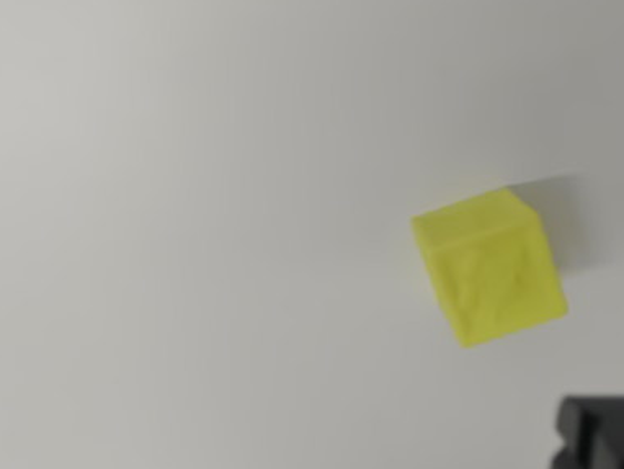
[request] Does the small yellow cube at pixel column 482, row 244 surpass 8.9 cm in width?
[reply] no
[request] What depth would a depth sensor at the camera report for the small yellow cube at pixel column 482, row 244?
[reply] approximately 39.9 cm
